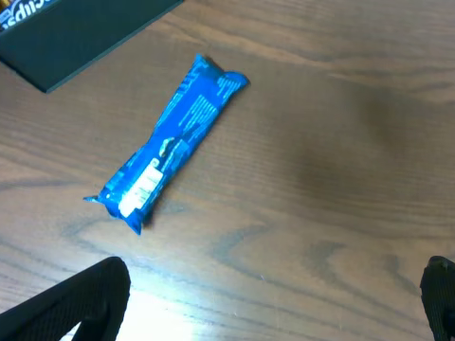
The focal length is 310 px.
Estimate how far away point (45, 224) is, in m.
0.285
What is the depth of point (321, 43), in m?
0.357
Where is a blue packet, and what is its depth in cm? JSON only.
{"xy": [129, 193], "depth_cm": 25.9}
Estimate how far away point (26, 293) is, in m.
0.271
